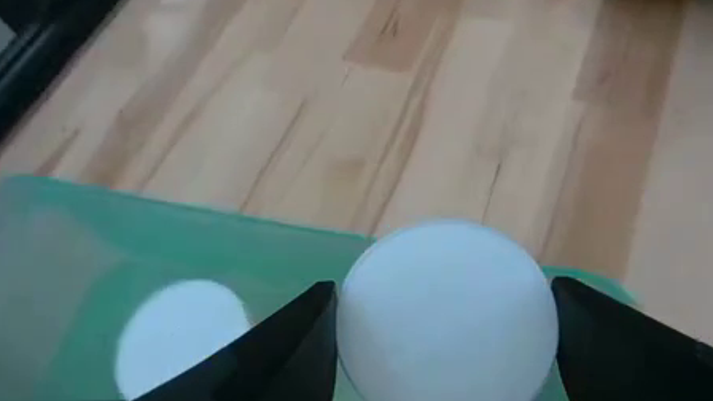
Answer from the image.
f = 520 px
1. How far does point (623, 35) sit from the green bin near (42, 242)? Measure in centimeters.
33.8 centimetres.
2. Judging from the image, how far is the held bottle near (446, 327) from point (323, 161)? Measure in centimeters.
18.3 centimetres.
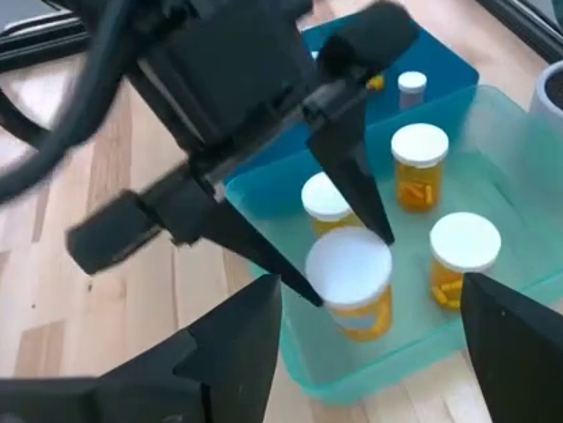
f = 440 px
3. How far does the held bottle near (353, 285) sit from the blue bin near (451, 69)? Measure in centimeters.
30.4 centimetres.
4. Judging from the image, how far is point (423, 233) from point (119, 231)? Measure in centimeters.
26.4 centimetres.
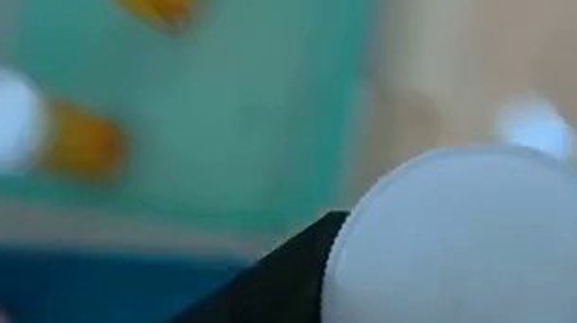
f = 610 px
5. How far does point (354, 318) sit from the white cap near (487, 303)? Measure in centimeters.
1.7 centimetres.
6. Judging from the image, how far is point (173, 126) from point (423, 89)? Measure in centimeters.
14.3 centimetres.
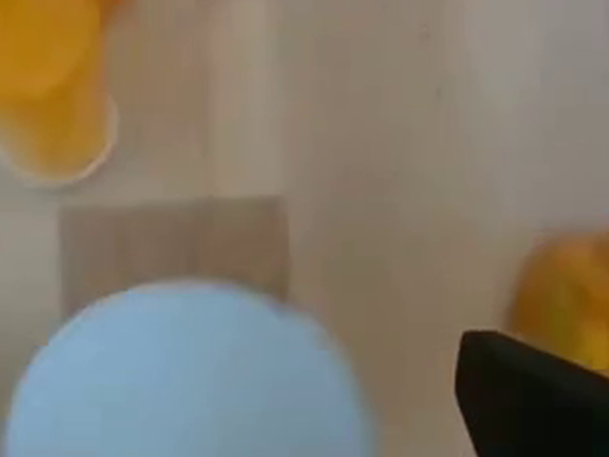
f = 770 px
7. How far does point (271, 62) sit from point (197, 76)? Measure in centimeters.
1.6 centimetres.
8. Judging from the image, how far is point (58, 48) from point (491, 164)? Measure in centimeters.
11.0 centimetres.
